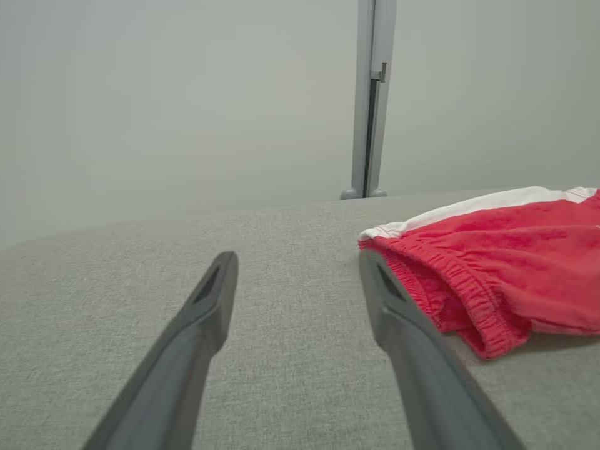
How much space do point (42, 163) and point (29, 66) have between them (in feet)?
0.639

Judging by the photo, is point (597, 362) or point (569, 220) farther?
point (569, 220)

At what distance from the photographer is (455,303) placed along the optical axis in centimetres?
19.7

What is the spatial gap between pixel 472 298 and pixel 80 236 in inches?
16.86

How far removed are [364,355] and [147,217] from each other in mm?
699

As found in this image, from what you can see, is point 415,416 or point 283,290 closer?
point 415,416

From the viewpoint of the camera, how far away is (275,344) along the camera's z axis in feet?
0.668

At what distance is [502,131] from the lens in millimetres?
680

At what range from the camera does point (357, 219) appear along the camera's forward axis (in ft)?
1.177

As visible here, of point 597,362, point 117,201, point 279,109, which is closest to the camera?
point 597,362

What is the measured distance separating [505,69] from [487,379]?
0.675 meters

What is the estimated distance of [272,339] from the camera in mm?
207

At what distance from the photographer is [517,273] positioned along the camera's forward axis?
0.195 metres

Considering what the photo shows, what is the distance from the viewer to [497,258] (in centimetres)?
21.0

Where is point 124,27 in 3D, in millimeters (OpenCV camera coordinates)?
(-315, -354, 555)

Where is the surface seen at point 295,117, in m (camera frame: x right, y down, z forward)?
(-0.010, -0.226, 0.657)

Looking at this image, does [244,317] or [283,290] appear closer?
[244,317]

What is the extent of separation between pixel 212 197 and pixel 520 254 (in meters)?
0.645

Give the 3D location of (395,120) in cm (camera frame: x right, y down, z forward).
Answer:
(20.4, -22.2, 66.1)

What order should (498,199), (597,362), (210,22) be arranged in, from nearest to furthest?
(597,362)
(498,199)
(210,22)

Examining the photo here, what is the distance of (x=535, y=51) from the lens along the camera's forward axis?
0.599 metres

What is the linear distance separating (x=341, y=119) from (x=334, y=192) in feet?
0.556

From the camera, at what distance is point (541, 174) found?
2.420 ft
